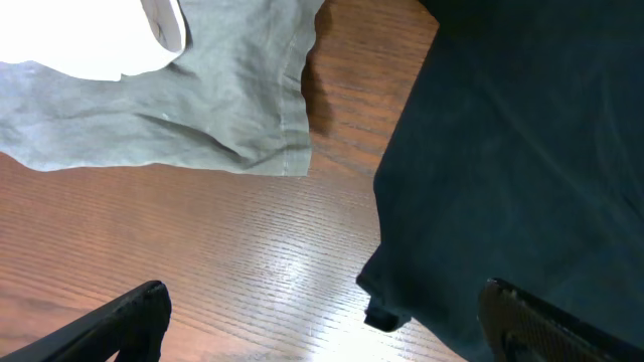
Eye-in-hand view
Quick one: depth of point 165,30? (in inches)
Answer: 7.5 inches.
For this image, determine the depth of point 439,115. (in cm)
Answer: 27.0 centimetres.
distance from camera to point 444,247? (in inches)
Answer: 11.1 inches.
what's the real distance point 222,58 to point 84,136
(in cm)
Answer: 9.7 centimetres.
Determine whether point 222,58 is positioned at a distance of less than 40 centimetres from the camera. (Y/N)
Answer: Y.
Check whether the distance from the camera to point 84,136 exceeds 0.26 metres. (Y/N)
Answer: N.
